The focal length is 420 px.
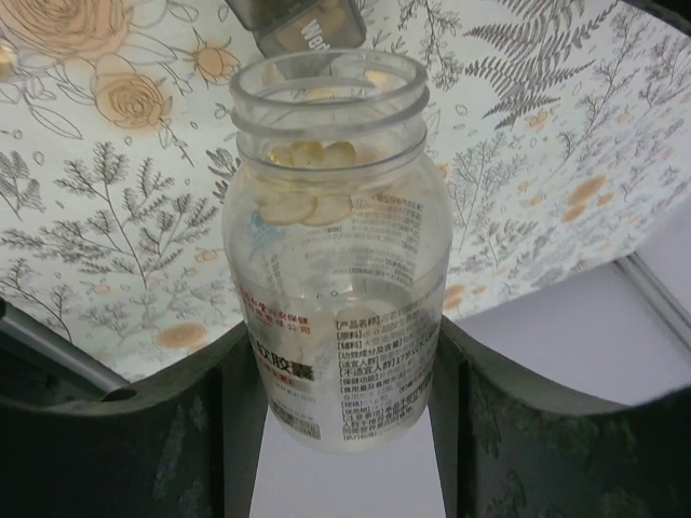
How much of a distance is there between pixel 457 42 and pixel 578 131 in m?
0.166

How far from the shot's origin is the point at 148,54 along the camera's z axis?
6.49 inches

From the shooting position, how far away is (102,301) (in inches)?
10.91

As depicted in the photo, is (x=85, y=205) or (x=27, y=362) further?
(x=27, y=362)

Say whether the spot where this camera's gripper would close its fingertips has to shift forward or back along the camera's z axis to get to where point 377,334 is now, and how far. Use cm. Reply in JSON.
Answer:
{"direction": "back", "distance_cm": 5.9}

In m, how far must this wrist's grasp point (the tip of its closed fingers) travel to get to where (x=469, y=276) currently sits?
0.368

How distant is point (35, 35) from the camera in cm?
14.6

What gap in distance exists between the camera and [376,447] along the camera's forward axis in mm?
112

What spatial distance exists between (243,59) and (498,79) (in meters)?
0.151

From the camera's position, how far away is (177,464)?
6.7 centimetres

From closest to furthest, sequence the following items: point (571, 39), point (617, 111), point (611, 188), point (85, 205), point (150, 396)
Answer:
point (150, 396) < point (85, 205) < point (571, 39) < point (617, 111) < point (611, 188)

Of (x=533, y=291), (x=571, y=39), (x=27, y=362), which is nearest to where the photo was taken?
(x=571, y=39)

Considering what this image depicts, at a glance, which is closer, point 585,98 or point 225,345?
point 225,345

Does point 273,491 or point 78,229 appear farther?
point 273,491

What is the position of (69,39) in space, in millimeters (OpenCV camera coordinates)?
(-101, -81, 151)

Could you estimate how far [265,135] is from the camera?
0.074m

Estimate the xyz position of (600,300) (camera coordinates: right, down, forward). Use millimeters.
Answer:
(405, 60, 676)

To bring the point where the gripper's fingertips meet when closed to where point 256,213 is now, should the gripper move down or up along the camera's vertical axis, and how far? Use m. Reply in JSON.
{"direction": "up", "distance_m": 0.029}

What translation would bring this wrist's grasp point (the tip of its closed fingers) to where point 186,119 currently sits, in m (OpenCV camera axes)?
(-0.074, -0.086, 0.045)

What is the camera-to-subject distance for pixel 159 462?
0.061 metres

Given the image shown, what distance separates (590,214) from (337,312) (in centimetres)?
47.9

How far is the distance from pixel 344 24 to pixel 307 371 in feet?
0.439

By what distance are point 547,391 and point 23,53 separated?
0.640 ft

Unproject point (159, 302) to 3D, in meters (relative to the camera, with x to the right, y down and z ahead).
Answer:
(-0.137, 0.028, 0.303)

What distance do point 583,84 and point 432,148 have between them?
11.3cm

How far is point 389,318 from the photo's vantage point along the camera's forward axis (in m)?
0.089

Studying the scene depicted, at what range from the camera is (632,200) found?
489 mm
